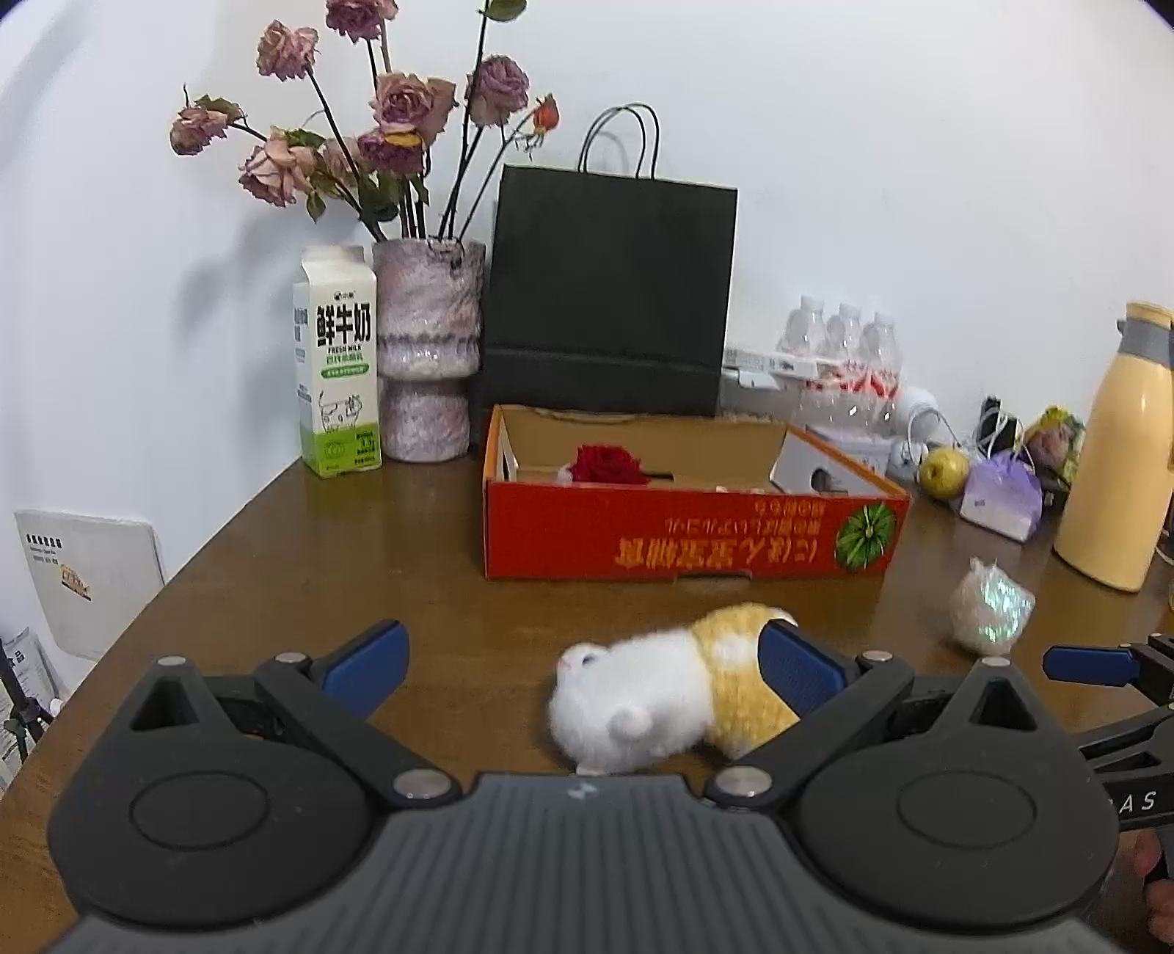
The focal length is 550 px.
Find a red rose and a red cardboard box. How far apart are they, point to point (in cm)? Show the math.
Red rose: pixel (596, 461), depth ≈ 38.7 cm
Red cardboard box: pixel (731, 501), depth ≈ 35.3 cm
Offset across the image ≈ 9.3 cm
Depth offset = 38.7 - 35.3 = 3.4 cm
Straight-line distance = √(offset across the image² + depth offset²) = √(9.3² + 3.4²) = 9.9 cm
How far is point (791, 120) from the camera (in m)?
0.570
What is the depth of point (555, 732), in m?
0.202
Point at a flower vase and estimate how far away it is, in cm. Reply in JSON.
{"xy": [430, 282], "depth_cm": 49.7}
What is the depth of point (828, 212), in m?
0.618
